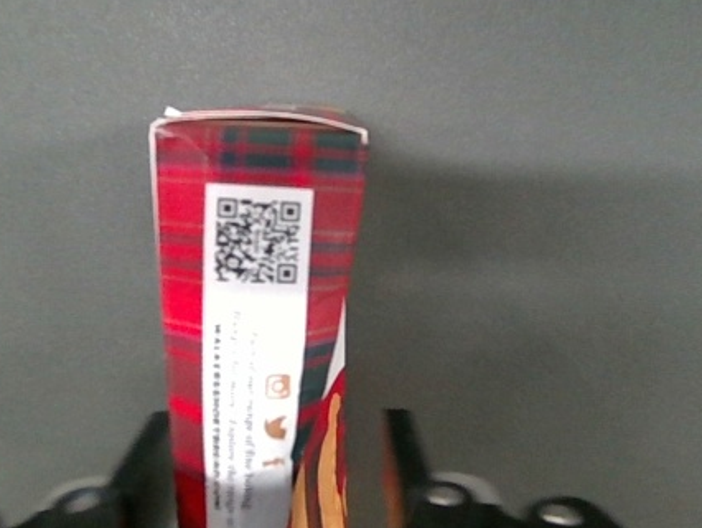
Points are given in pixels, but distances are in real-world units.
[INFO] point <224, 113> to point <669, 416> dist: 7.7 inches
[INFO] viewer distance to point <617, 37>: 8.3 inches
[INFO] foreground pick, point <224, 113> vs point <116, 504>: Point <116, 504>
[INFO] point <669, 416> camera depth: 9.6 inches
[INFO] point <61, 96> depth estimate: 8.1 inches
